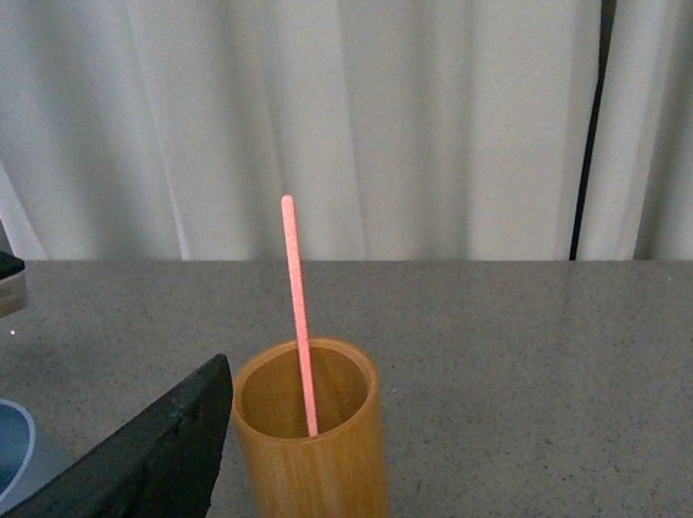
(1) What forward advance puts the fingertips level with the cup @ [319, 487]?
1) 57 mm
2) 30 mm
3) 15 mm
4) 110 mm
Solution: 4
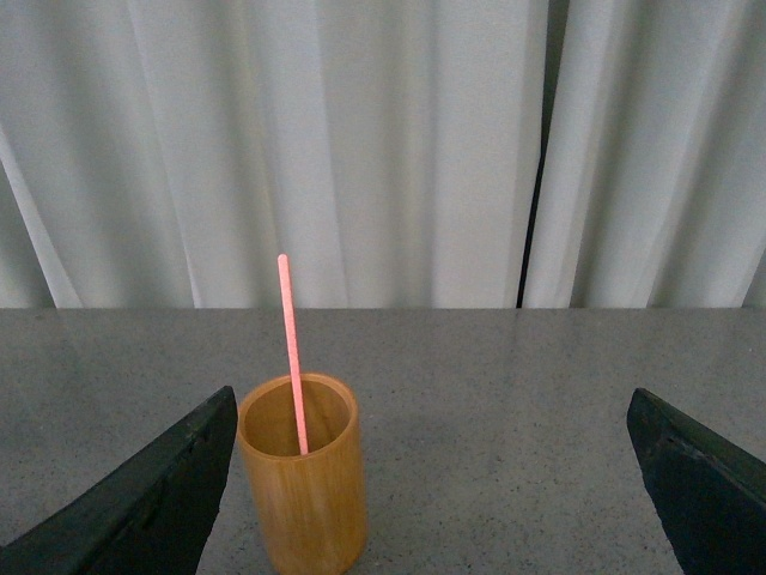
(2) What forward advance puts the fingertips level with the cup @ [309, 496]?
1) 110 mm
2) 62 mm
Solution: 1
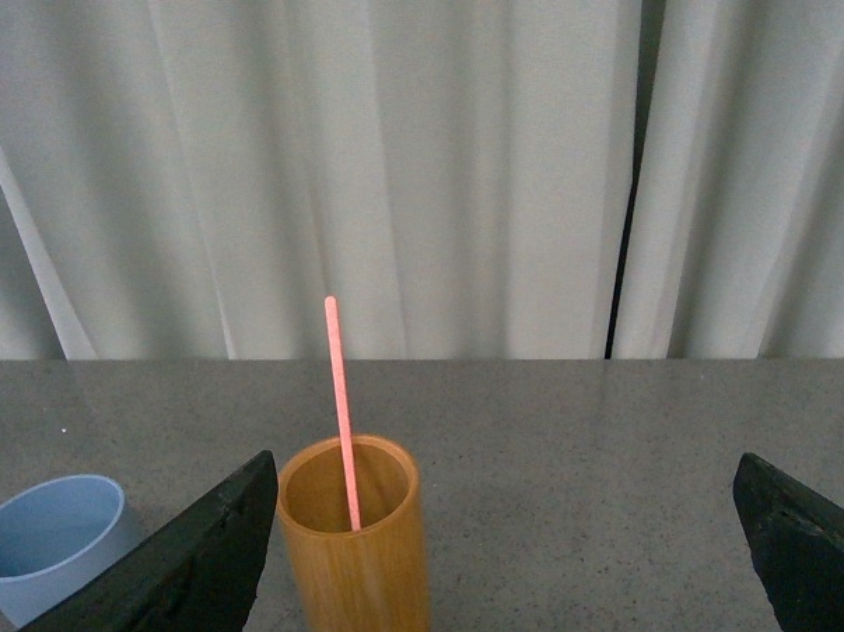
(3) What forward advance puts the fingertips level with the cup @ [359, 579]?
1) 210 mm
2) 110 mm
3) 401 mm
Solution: 2
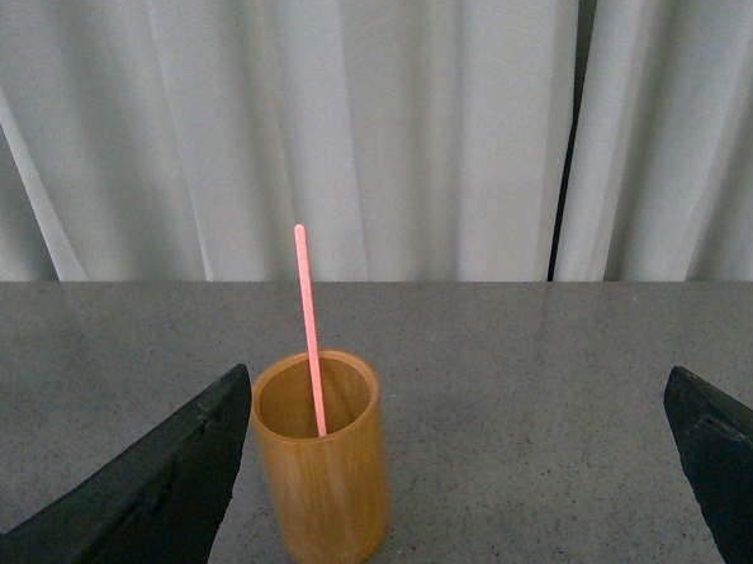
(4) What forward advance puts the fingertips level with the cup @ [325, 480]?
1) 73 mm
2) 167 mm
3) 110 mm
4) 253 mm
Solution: 3
